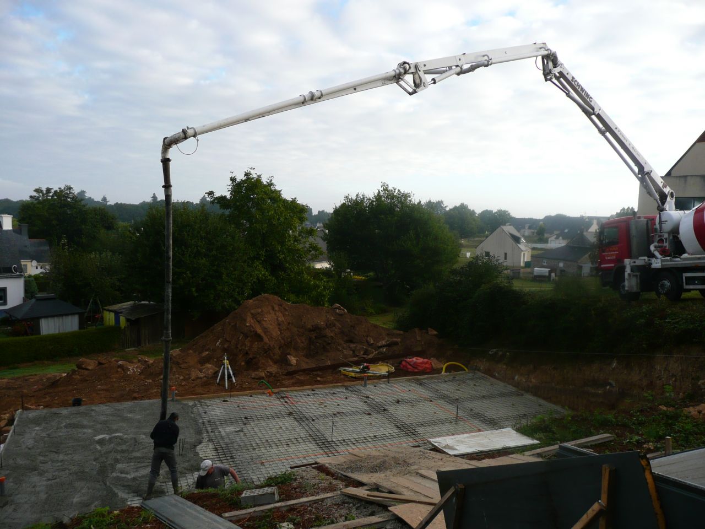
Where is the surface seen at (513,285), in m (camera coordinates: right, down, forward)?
(6.47, 0.85, 21.41)

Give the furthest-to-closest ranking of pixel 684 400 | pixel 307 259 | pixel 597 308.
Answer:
pixel 307 259
pixel 597 308
pixel 684 400

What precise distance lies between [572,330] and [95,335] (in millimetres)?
22903

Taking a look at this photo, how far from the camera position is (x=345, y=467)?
394 inches

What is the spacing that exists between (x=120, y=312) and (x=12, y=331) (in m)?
7.09

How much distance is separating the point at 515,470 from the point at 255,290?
93.3ft

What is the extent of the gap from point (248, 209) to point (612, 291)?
71.3 ft

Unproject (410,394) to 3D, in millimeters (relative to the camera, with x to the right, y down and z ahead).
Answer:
(1828, 4081, 16781)

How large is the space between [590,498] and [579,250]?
25414 mm

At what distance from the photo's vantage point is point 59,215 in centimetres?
6081

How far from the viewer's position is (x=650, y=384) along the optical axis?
14906 millimetres

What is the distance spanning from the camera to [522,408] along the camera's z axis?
624 inches

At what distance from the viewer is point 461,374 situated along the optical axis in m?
19.2

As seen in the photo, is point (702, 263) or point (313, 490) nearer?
point (313, 490)

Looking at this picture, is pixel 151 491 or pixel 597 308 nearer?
pixel 151 491

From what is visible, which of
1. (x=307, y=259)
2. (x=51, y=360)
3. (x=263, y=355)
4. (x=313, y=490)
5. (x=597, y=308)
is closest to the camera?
(x=313, y=490)

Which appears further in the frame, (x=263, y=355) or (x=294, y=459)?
(x=263, y=355)

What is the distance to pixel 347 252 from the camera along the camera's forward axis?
4756 cm

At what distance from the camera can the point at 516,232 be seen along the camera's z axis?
182 feet

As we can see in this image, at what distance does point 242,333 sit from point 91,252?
29.7m

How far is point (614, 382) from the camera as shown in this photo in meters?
15.7

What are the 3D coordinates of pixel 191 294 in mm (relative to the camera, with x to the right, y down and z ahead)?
(-8302, 1552, 27578)

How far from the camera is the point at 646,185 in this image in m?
17.5
